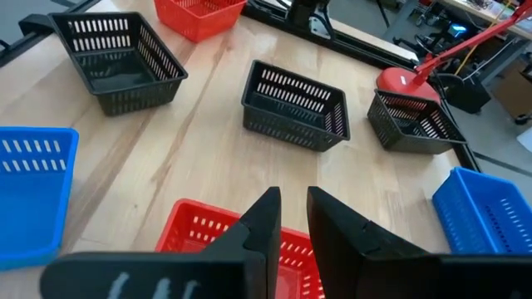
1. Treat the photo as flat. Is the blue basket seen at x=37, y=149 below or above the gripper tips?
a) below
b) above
b
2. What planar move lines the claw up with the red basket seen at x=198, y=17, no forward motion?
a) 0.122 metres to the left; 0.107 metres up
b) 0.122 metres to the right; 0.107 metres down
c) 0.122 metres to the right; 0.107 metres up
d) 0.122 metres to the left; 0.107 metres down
a
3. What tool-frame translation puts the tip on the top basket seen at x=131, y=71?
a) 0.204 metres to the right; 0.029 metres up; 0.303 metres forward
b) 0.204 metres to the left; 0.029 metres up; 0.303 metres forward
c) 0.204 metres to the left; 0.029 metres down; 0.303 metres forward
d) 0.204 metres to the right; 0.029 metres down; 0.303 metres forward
b
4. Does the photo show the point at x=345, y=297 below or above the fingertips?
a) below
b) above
a
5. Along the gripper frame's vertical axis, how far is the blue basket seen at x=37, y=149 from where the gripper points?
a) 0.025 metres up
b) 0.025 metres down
b
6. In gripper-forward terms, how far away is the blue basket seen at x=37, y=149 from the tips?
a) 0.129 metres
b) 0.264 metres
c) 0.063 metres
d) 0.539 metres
a
